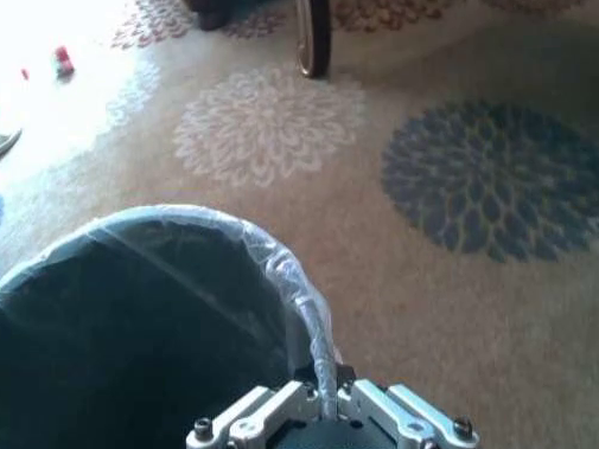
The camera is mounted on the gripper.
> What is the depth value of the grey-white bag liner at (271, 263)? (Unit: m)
About 0.210 meters from the camera.
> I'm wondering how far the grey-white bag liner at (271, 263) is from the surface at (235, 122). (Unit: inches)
Looks like 28.0 inches.
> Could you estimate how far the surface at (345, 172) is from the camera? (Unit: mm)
About 711 millimeters.
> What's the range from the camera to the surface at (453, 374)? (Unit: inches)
Roughly 17.3 inches from the viewpoint.
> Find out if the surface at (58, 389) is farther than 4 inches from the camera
Yes.
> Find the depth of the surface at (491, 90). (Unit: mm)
818 millimeters from the camera.
